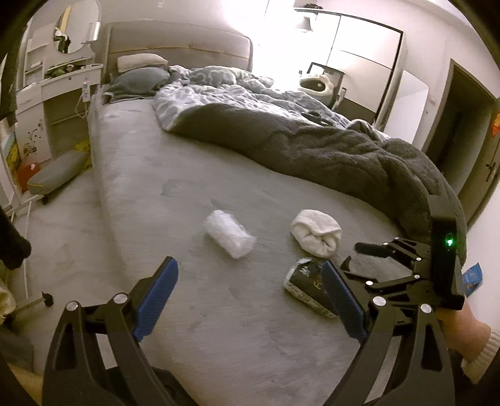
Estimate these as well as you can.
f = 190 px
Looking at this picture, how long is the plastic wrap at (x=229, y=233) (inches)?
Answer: 2.6
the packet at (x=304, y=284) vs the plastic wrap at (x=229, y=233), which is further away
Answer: plastic wrap
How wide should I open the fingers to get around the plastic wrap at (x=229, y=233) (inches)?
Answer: 1.4
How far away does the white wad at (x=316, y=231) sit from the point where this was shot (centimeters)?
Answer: 24.0
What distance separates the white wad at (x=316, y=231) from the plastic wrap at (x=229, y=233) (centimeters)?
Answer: 11.2
